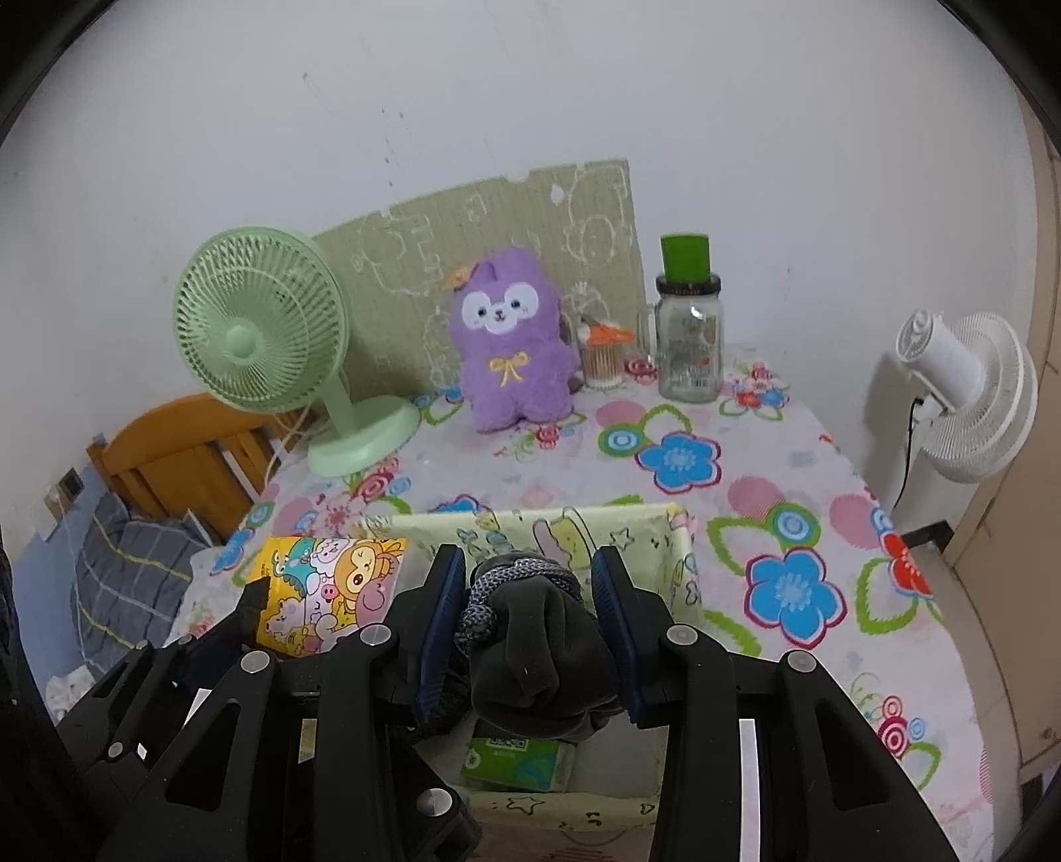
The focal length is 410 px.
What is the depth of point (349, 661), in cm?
6.6
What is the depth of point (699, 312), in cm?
37.6
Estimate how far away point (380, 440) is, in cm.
48.8
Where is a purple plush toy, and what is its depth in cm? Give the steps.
Position in the image: (517, 366)
Edges: (457, 349), (559, 329)
Size in pixels = sqrt((559 - 457)^2 + (349 - 329)^2) = 104 px
Actual size: about 12.0 cm
Depth = focal length * actual size / size in pixels = 410 * 12.0 / 104 = 47.3 cm
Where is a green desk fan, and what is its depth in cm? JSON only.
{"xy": [259, 304], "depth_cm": 30.6}
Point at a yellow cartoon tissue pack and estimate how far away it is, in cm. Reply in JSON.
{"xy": [329, 587], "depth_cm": 11.6}
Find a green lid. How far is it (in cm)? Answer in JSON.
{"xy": [687, 252], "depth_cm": 34.8}
